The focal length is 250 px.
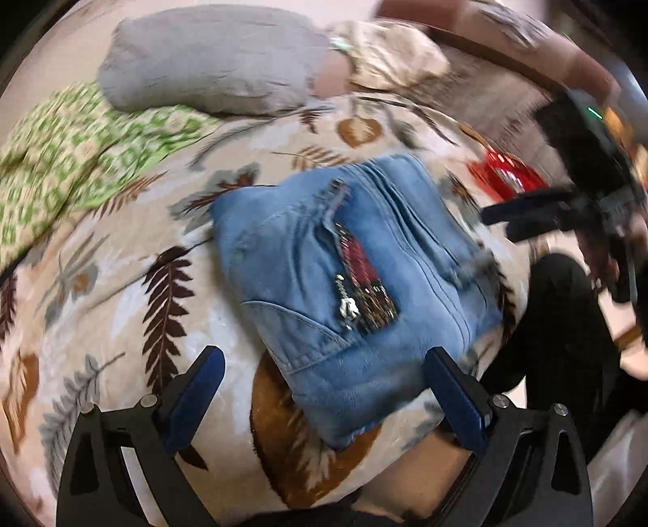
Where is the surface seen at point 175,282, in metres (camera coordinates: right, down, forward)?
(-0.143, 0.004, 0.214)

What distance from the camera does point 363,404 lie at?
0.122m

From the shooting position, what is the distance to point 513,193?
34.0 cm

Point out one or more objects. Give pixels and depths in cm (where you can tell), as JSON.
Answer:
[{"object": "leaf-print blanket", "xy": [122, 292], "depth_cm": 19.9}, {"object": "grey pillow", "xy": [211, 65]}, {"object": "red plaid strip", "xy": [365, 284], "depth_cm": 14.3}, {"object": "green patterned cloth", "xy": [73, 154]}]

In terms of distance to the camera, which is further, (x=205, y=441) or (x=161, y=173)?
(x=161, y=173)

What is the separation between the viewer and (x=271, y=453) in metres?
0.145

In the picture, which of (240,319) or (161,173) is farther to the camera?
(161,173)

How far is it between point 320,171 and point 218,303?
14.4 centimetres

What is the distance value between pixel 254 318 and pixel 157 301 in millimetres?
120

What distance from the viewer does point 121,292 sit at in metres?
0.199

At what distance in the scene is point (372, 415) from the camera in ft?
0.396

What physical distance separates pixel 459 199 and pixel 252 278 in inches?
12.38

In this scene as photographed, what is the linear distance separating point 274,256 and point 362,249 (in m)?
0.056

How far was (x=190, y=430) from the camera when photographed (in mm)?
68

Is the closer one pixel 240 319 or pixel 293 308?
pixel 293 308

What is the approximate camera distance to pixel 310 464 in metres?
0.145

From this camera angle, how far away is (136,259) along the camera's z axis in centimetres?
22.4

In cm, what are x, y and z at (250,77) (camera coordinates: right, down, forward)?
(-14.6, -40.9, 36.7)
